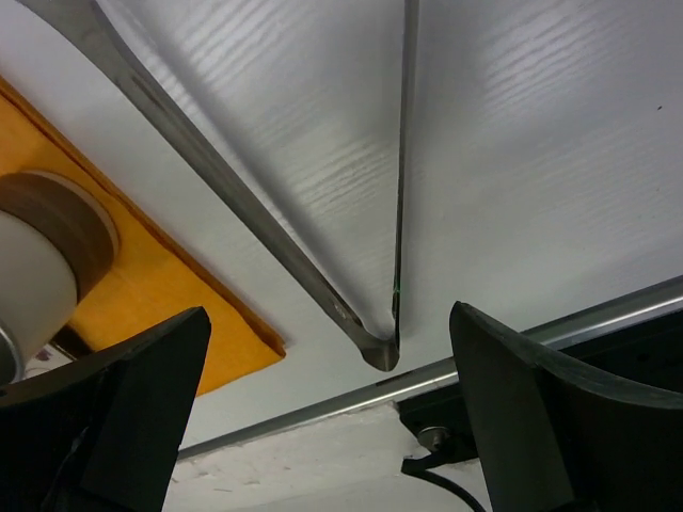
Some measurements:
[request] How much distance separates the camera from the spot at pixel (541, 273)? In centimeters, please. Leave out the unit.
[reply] 21.8
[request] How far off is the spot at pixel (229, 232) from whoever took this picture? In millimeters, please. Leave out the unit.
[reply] 221
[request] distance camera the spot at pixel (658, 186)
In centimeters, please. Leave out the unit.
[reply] 18.4
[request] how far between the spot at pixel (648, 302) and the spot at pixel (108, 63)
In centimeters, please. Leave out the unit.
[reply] 28.7
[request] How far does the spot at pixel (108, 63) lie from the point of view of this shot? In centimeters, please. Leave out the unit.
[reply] 17.6
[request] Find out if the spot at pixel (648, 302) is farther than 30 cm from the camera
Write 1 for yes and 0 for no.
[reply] 0
